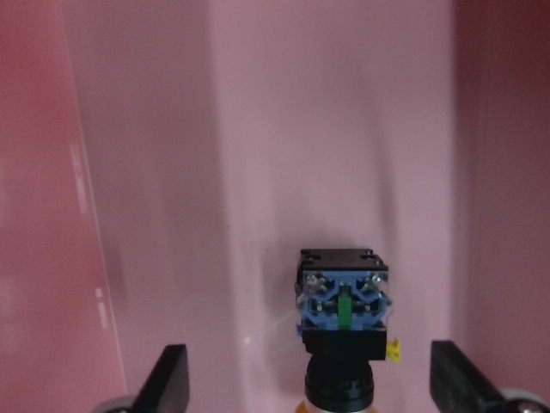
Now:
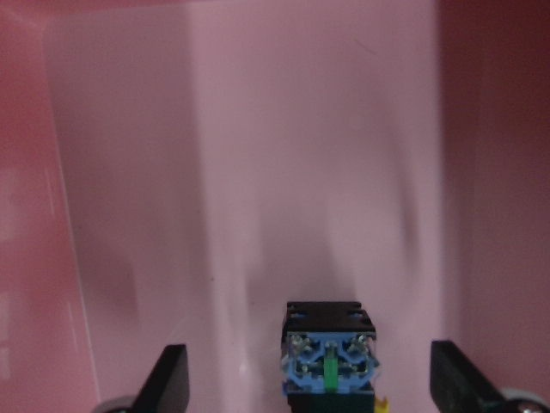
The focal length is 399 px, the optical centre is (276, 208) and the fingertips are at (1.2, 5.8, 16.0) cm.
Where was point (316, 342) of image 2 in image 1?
[330, 281]
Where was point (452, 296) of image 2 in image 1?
[460, 244]
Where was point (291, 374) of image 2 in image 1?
[307, 312]
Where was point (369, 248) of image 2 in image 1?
[380, 196]
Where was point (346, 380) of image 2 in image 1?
[360, 318]
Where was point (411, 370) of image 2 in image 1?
[420, 315]
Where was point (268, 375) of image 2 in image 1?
[282, 321]
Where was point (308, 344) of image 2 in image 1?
[323, 283]
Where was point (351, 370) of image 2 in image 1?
[364, 309]
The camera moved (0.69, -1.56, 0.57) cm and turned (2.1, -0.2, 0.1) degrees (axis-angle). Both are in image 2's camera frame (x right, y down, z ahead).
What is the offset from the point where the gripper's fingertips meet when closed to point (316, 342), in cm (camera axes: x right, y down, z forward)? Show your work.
In image 1: (330, 281)
Lens distortion: small
With the camera's turn undone = (330, 281) rotated by (-2.1, 0.2, -0.1) degrees = (332, 296)
Parallax in y = 296 - 342 = -46 px
Pixels from centre = 296 - 208 = 88 px
Depth = (focal length * move down - pixels from centre * move ahead) / parallax = (399 * (-1.56) - 88 * 0.57) / (-46) = (-622.44 - 50.16) / (-46) = -672.6 / (-46) = 14.6 cm
Right of the camera = (x - centre x) * depth / focal length = (316 - 276) * 14.6 / 399 = 1.5 cm
Down from the camera = (y - centre y) * depth / focal length = (342 - 208) * 14.6 / 399 = 4.9 cm
Offset = (right, down, depth) - fingertips = (1.5, 4.9, 14.6) - (1.2, 5.8, 16.0) = (0.3, -0.9, -1.4) cm
Is that point where the fingertips would close? yes
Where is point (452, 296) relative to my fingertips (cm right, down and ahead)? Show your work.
In image 1: (460, 244)
Lens distortion: small
With the camera's turn undone = (460, 244) rotated by (-2.1, 0.2, -0.1) degrees = (463, 259)
Parallax in y = 259 - 296 = -37 px
Pixels from centre = 259 - 208 = 51 px
Depth = (focal length * move down - pixels from centre * move ahead) / parallax = (399 * (-1.56) - 51 * 0.57) / (-37) = (-622.44 - 29.07) / (-37) = -651.51 / (-37) = 17.6 cm
Right of the camera = (x - centre x) * depth / focal length = (452 - 276) * 17.6 / 399 = 7.8 cm
Down from the camera = (y - centre y) * depth / focal length = (296 - 208) * 17.6 / 399 = 3.9 cm
Offset = (right, down, depth) - fingertips = (7.8, 3.9, 17.6) - (1.2, 5.8, 16.0) = (6.6, -1.9, 1.6) cm
Is that point where the fingertips would close? no
